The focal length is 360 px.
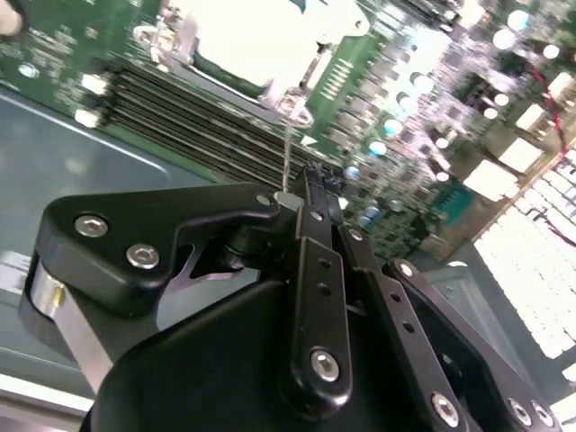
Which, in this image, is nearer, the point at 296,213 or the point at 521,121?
the point at 296,213

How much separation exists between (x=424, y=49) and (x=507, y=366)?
155 mm

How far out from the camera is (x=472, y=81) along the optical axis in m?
0.19

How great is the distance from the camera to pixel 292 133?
21.0 centimetres

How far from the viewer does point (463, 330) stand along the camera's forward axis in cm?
9.7

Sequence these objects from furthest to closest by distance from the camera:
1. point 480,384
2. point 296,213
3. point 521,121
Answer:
point 521,121, point 296,213, point 480,384

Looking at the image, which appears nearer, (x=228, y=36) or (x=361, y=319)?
(x=361, y=319)

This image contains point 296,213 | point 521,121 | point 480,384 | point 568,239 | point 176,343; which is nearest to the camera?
point 176,343

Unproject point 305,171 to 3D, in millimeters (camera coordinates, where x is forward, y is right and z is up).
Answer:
(154, 8, 18)

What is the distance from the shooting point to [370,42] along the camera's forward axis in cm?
18.2

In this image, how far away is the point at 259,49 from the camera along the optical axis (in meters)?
0.18

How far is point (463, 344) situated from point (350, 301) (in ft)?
0.10

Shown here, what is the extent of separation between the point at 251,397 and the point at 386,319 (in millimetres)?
38

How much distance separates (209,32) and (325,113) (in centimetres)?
7.4

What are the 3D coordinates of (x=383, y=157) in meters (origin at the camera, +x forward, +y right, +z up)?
(0.217, 0.059, 0.034)

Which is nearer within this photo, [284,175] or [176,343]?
[176,343]

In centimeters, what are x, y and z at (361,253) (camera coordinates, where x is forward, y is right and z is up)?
(11.3, 2.4, -1.2)

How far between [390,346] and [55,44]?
8.52 inches

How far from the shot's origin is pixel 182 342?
62 mm

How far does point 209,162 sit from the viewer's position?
22.0 centimetres

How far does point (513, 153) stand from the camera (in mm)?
183

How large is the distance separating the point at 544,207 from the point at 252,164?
0.16m

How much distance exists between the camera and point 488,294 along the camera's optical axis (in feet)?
0.60
